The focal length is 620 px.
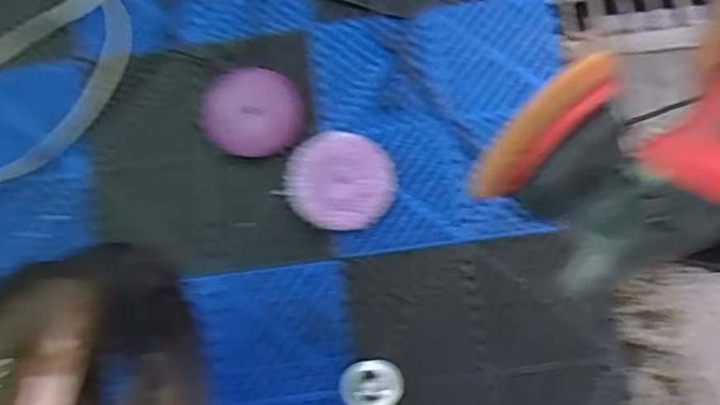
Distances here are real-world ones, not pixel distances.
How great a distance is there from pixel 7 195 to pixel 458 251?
734 mm

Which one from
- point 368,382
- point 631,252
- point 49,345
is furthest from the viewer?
point 368,382

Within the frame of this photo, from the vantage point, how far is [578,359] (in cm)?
92.2

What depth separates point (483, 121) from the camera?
100.8 centimetres

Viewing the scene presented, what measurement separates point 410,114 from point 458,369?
40.6 cm

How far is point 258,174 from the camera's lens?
1010 mm

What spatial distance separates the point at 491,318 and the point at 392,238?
0.194 m

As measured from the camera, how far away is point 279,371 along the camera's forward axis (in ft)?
3.090

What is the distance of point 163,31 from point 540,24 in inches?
24.85

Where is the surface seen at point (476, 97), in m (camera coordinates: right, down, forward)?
(0.190, -0.170, 1.015)

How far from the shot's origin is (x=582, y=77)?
443mm

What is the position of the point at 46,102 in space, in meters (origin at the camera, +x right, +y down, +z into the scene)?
(-0.522, -0.167, 1.037)

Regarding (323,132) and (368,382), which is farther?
(323,132)

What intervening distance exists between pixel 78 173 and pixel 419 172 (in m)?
0.563

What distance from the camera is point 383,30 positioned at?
1039mm

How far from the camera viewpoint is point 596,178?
44.6 cm

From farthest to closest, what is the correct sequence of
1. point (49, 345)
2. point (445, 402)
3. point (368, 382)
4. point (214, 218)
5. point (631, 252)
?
point (214, 218) → point (445, 402) → point (368, 382) → point (49, 345) → point (631, 252)

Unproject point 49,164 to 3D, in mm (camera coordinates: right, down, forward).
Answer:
(-515, -62, 1032)

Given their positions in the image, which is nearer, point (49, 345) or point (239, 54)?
point (49, 345)

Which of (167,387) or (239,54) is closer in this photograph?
(167,387)

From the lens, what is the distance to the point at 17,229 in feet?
3.284

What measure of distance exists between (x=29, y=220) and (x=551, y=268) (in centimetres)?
83.3

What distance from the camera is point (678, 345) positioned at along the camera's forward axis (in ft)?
3.078
